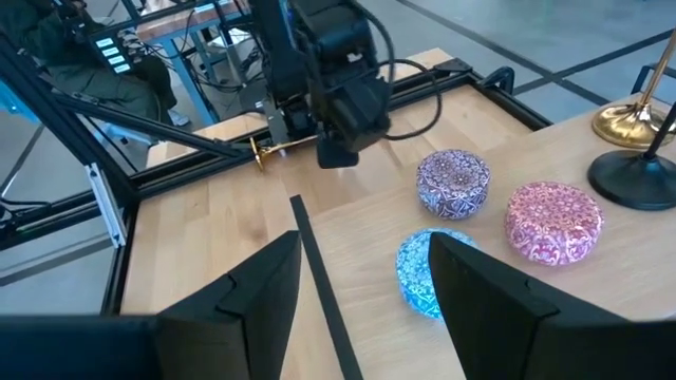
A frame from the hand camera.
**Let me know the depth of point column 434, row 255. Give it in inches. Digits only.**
4

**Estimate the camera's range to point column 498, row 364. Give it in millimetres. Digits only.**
70

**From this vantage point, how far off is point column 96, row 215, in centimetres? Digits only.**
66

